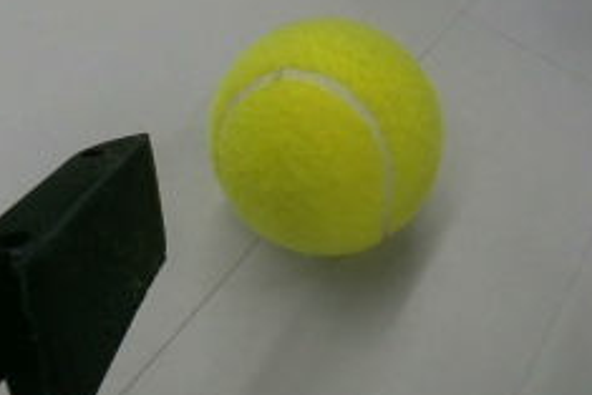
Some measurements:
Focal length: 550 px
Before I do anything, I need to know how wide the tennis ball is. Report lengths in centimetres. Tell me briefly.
Just about 6.1 cm.

